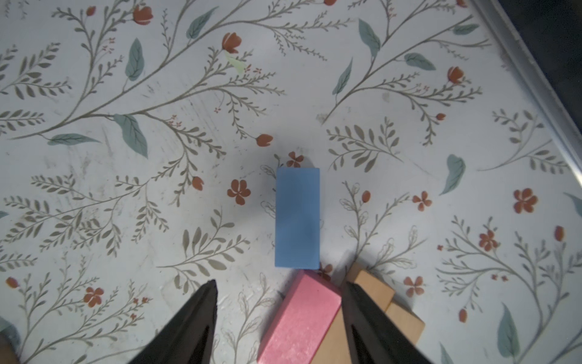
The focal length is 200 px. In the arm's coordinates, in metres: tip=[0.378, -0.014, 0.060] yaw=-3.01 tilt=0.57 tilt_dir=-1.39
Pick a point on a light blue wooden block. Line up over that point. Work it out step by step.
Light blue wooden block: at (298, 181)
Where the gripper would land: (285, 269)
Error right in the image ~ 0.008 m
Error up in the image ~ 0.052 m
Image right, in the arm's axes = (cos(yaw), sin(yaw)) = (cos(-3.01), sin(-3.01)) = (-0.991, -0.131)
Image up, in the arm's axes = (-sin(yaw), cos(yaw)) = (0.131, -0.991)
Move = error right * image right + error up * image up = 0.008 * (-0.991, -0.131) + 0.052 * (0.131, -0.991) = (-0.001, -0.053) m
Goal = tip + move = (0.378, -0.014) + (-0.001, -0.053) = (0.377, -0.067) m
Length of the move = sqrt((-0.001)**2 + (-0.053)**2) = 0.053 m
Lined up before moving (within 0.02 m)? 0.053 >= 0.02, so no
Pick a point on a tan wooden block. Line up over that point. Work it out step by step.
Tan wooden block: at (407, 321)
Where the gripper would land: (285, 269)
Error right in the image ~ 0.076 m
Error up in the image ~ -0.028 m
Image right, in the arm's axes = (cos(yaw), sin(yaw)) = (cos(-3.01), sin(-3.01)) = (-0.991, -0.131)
Image up, in the arm's axes = (-sin(yaw), cos(yaw)) = (0.131, -0.991)
Move = error right * image right + error up * image up = 0.076 * (-0.991, -0.131) + (-0.028) * (0.131, -0.991) = (-0.079, 0.018) m
Goal = tip + move = (0.378, -0.014) + (-0.079, 0.018) = (0.299, 0.004) m
Length of the move = sqrt((-0.079)**2 + 0.018**2) = 0.081 m
Lined up before moving (within 0.02 m)? 0.081 >= 0.02, so no
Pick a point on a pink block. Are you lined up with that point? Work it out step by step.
Pink block: at (310, 306)
Where the gripper would land: (285, 269)
Error right in the image ~ 0.015 m
Error up in the image ~ -0.022 m
Image right, in the arm's axes = (cos(yaw), sin(yaw)) = (cos(-3.01), sin(-3.01)) = (-0.991, -0.131)
Image up, in the arm's axes = (-sin(yaw), cos(yaw)) = (0.131, -0.991)
Move = error right * image right + error up * image up = 0.015 * (-0.991, -0.131) + (-0.022) * (0.131, -0.991) = (-0.018, 0.020) m
Goal = tip + move = (0.378, -0.014) + (-0.018, 0.020) = (0.360, 0.006) m
Length of the move = sqrt((-0.018)**2 + 0.020**2) = 0.027 m
Lined up (within 0.02 m)? 0.027 >= 0.02, so no
